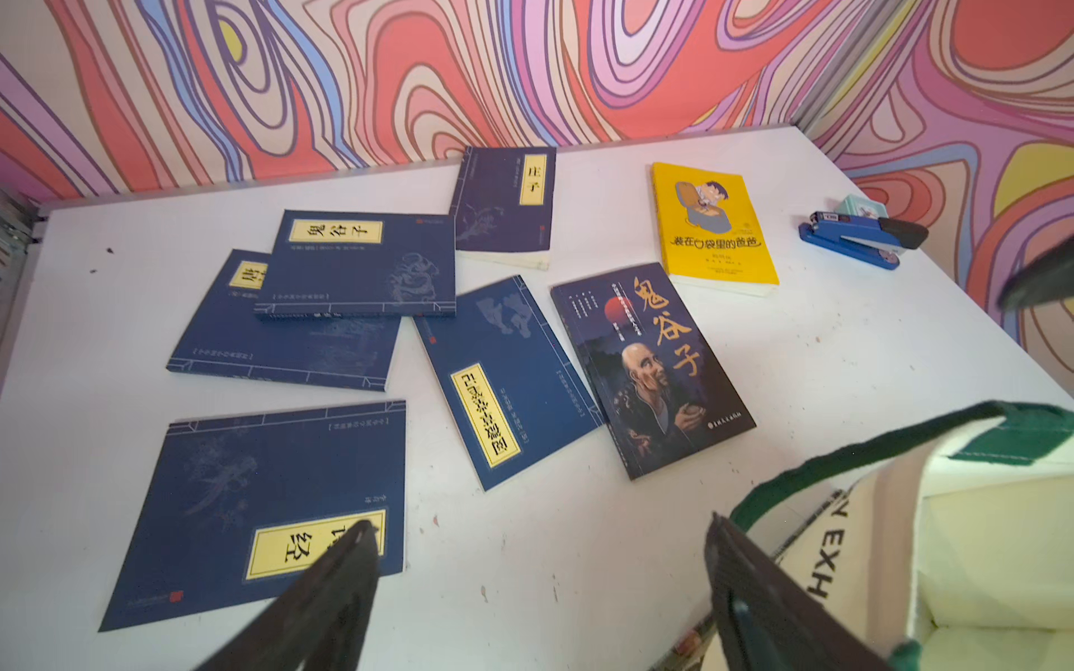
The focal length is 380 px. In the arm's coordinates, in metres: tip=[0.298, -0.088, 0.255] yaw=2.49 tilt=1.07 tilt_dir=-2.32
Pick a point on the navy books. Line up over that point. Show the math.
Navy books: at (499, 373)
Where the gripper would land: (486, 581)
Offset right in the image ≈ 0.001 m
Offset up in the image ≈ 0.167 m
Image right, in the arm's axes = (cos(yaw), sin(yaw)) = (cos(2.49), sin(2.49)) = (-0.795, 0.606)
Image up, in the arm's axes = (-sin(yaw), cos(yaw)) = (-0.606, -0.795)
Move = offset right · image right + offset up · image up = 0.001 · (-0.795, 0.606) + 0.167 · (-0.606, -0.795) = (-0.102, -0.132) m
Goal = tip + move = (0.298, -0.088) + (-0.102, -0.132) = (0.196, -0.220) m
Length of the move = √((-0.102)² + (-0.132)²) = 0.167 m
Lined up to begin with (within 0.02 m)? 0.167 ≥ 0.02, so no
